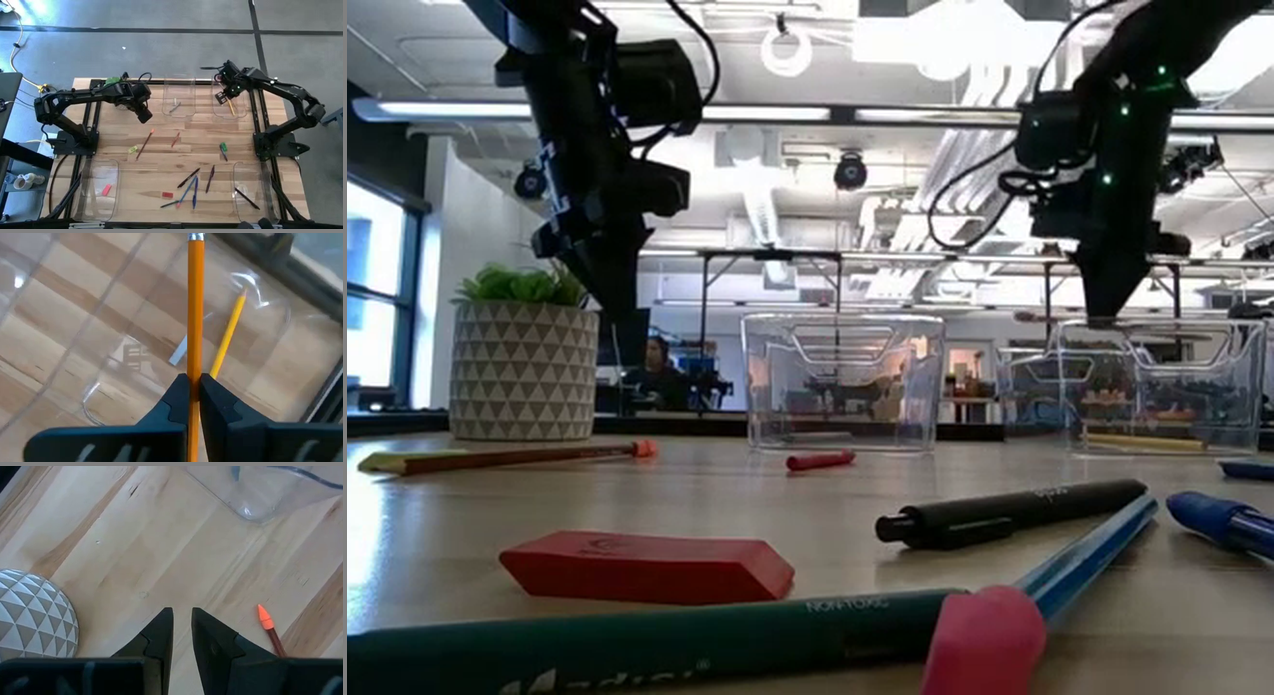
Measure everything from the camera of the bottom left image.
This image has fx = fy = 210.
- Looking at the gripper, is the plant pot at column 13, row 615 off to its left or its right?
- Left
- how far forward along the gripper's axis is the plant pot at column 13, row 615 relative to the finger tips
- Roughly 14mm
